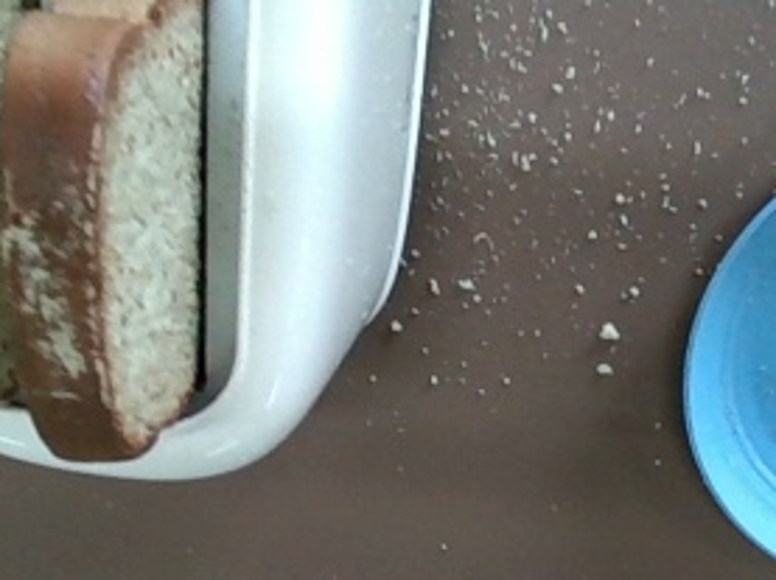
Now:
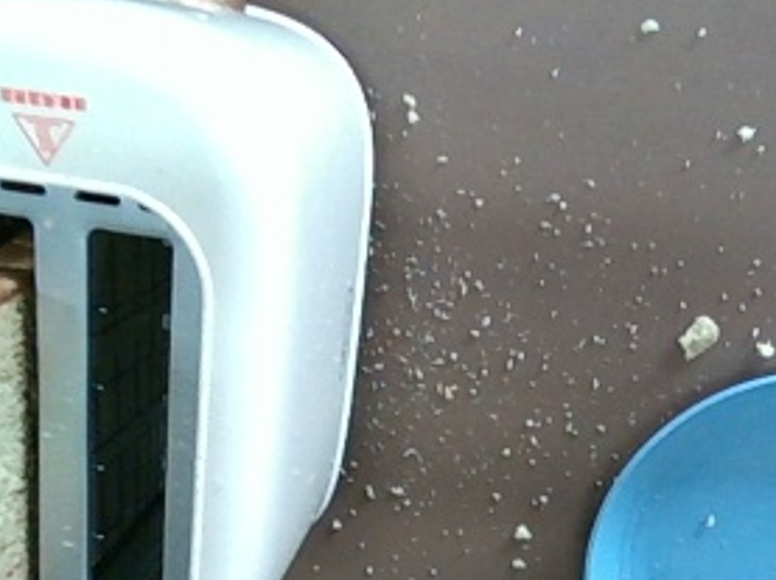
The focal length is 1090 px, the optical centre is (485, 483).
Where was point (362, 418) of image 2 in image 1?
[425, 197]
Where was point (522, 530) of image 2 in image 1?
[609, 330]
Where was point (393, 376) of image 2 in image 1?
[461, 145]
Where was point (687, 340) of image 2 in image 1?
out of view
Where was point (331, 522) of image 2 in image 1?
[390, 323]
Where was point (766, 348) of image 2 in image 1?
out of view
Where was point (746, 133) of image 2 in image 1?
out of view
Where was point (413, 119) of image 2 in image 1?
out of view
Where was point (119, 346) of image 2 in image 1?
hidden
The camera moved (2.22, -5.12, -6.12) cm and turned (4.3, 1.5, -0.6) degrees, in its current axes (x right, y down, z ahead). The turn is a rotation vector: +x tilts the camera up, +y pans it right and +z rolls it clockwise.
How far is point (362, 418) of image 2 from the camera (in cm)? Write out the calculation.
Same point in image 1: (425, 197)
Lens distortion: small
Without the rotation = (425, 197) rotated by (-4.3, -1.5, 0.6) degrees = (400, 282)
Parallax in y = 282 − 418 = -136 px
Pixels from centre = 282 − 483 = -201 px
Depth = (focal length × move down − pixels from centre × move ahead) / parallax = (1090 × (-5.12) − (-201) × (-6.12)) / (-136) = (-5580.8 − 1230.12) / (-136) = -6810.92 / (-136) = 50.1 cm
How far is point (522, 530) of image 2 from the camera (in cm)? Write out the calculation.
Same point in image 1: (609, 330)
Lens distortion: small
Without the rotation = (609, 330) rotated by (-4.3, -1.5, 0.6) degrees = (580, 414)
Parallax in y = 414 − 530 = -116 px
Pixels from centre = 414 − 483 = -69 px
Depth = (focal length × move down − pixels from centre × move ahead) / parallax = (1090 × (-5.12) − (-69) × (-6.12)) / (-116) = (-5580.8 − 422.28) / (-116) = -6003.08 / (-116) = 51.8 cm
